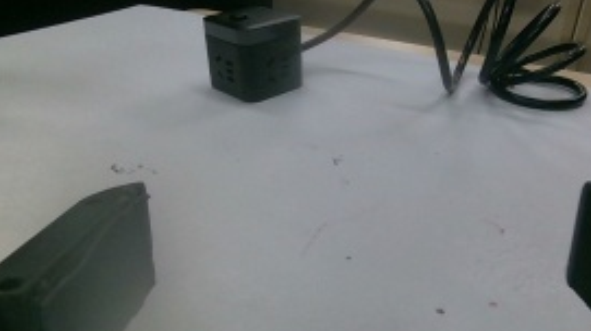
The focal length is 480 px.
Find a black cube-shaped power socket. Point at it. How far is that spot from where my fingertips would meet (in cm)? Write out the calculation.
Where the fingertips would meet: at (355, 199), depth ≈ 11.2 cm
Black cube-shaped power socket: at (251, 35), depth ≈ 33.9 cm
Ahead = object depth - fingertip depth = 33.9 - 11.2 = 22.7 cm
Right of the fingertips ≈ -5.6 cm
Down from the fingertips ≈ -10.4 cm
Total distance = √(ahead² + right² + down²) = √(22.7² + (-5.6)² + (-10.4)²) = 25.6 cm
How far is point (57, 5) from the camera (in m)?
0.884
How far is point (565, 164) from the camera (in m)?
0.283
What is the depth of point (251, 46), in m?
0.343
